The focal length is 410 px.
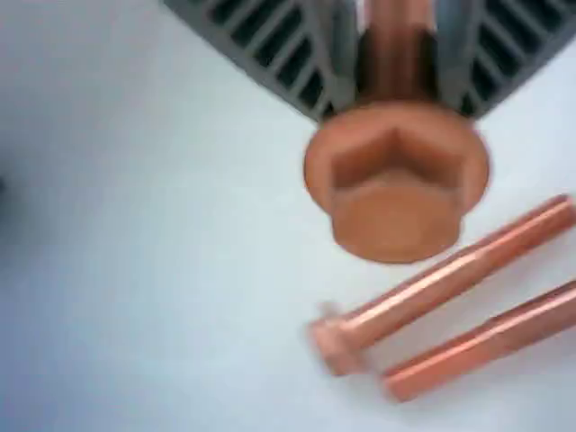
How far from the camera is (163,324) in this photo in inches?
10.13

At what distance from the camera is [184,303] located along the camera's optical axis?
0.838ft

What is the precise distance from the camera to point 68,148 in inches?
8.99

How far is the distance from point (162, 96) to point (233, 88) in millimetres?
40

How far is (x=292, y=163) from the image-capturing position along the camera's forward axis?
9.59 inches

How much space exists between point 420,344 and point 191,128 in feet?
0.68

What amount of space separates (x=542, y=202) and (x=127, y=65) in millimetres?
267

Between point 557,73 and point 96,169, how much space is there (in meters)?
0.28

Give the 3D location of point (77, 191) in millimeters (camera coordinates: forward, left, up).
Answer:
(234, 120, 14)

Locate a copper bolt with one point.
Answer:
[396,179]

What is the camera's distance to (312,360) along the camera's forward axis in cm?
27.5

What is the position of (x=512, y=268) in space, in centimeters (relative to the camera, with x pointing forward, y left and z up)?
(27.5, -15.2, -3.5)

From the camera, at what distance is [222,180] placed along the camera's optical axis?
0.24 m

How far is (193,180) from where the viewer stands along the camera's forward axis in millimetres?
239

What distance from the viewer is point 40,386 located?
0.849 ft
